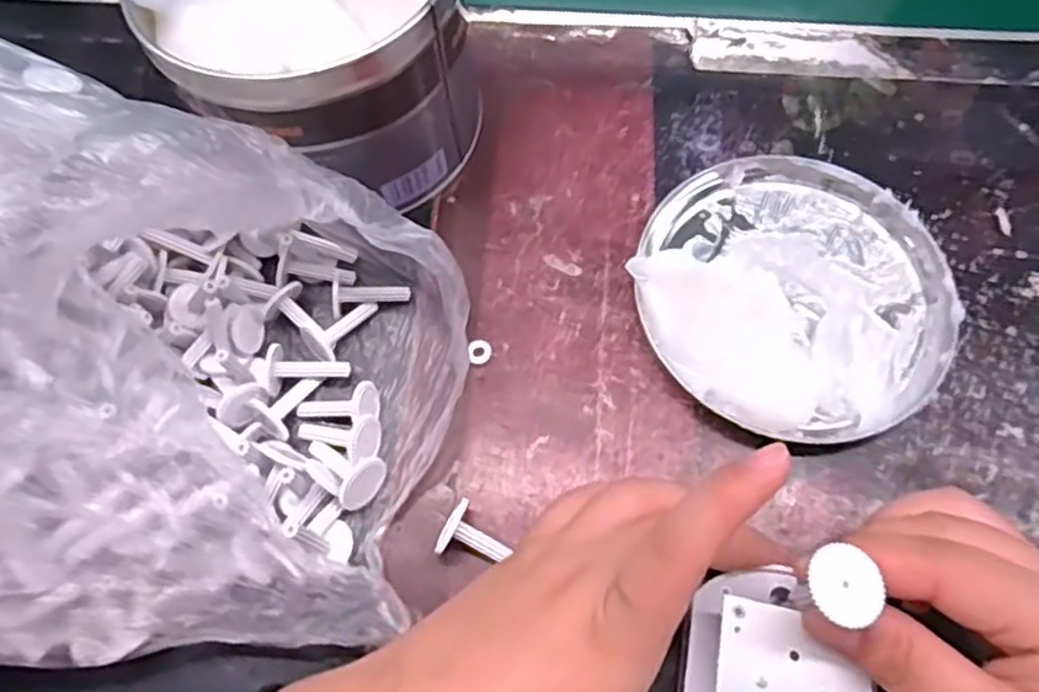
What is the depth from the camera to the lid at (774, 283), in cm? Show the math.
Edges: (636, 304), (963, 304)
Actual size parallel to the image plane ≈ 13.6 cm
Size in pixels = 963 - 636 = 327 px
Focal length ≈ 740 px
Depth = focal length * actual size / size in pixels = 740 * 13.6 / 327 = 30.8 cm
